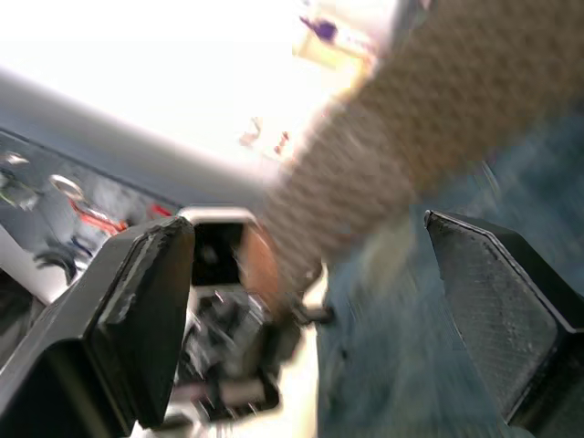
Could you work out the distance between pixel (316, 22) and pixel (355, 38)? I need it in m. My estimate is 0.078 meters.
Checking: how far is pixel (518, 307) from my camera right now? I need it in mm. I'd say 64 millimeters.
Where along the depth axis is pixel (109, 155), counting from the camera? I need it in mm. 868 millimeters from the camera.
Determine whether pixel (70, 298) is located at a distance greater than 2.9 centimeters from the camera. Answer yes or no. yes
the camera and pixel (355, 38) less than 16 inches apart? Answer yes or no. no
